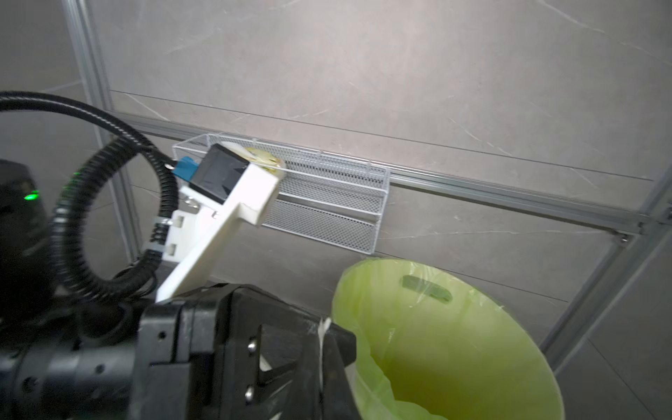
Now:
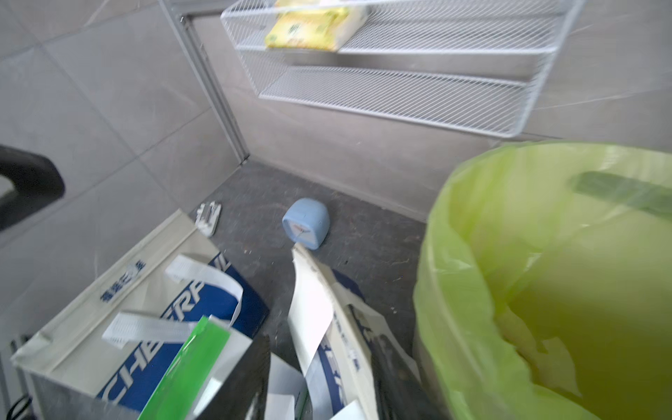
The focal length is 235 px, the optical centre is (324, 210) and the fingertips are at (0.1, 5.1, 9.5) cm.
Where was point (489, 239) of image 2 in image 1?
[367, 319]
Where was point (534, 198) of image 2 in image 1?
[385, 291]
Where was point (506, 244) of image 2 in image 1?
[376, 322]
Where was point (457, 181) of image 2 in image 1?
[346, 279]
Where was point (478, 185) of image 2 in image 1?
[356, 283]
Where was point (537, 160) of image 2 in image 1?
[383, 268]
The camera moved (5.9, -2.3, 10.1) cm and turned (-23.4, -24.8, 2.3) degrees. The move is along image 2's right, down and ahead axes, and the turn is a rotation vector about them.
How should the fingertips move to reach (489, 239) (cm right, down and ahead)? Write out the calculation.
Match in image 1: (367, 319)
Lens distortion: small, but non-square pixels can throw off triangulation
Depth by eye ≈ 26.2 cm
Right of the camera ≈ 18.5 cm
Down from the camera ≈ 3.0 cm
Offset = (right, down, depth) − fingertips = (18.5, 3.0, 26.2) − (0.1, 5.1, 9.5) = (18.4, -2.1, 16.7) cm
Is that point where the fingertips would close? no
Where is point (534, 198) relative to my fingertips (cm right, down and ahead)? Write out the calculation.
Match in image 1: (385, 291)
Lens distortion: small, but non-square pixels can throw off triangulation
Depth by eye ≈ 23.7 cm
Right of the camera ≈ 21.3 cm
Down from the camera ≈ -1.1 cm
Offset = (right, down, depth) − fingertips = (21.3, -1.1, 23.7) − (0.1, 5.1, 9.5) = (21.2, -6.2, 14.2) cm
Is that point where the fingertips would close? no
